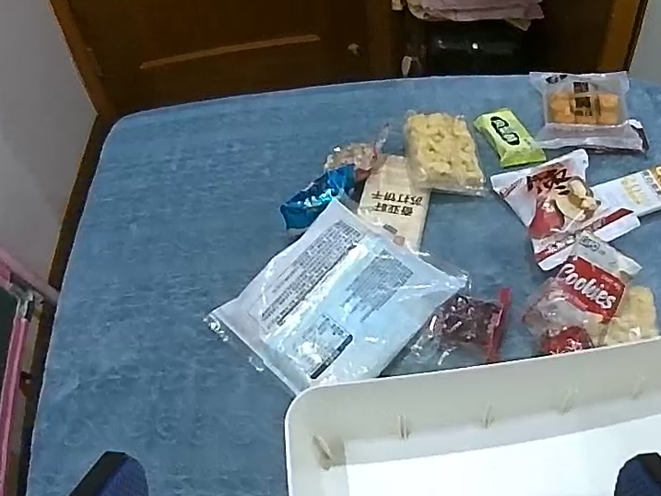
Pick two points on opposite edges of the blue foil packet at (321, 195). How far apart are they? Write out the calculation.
True size ≈ 7.5 cm
Edge pixels: (284, 221), (355, 174)
Apparent size = sqrt((355 - 284)^2 + (221 - 174)^2) = 85 px
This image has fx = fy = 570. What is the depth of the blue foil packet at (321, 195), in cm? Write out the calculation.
Distance from the camera = focal length * true size / apparent size = 570 * 7.5 / 85 = 50.3 cm
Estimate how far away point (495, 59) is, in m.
1.150
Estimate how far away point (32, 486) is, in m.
0.378
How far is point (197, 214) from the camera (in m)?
0.516
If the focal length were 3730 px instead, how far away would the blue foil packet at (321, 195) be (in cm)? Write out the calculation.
Distance from the camera = focal length * true size / apparent size = 3730 * 7.5 / 85 = 329.1 cm
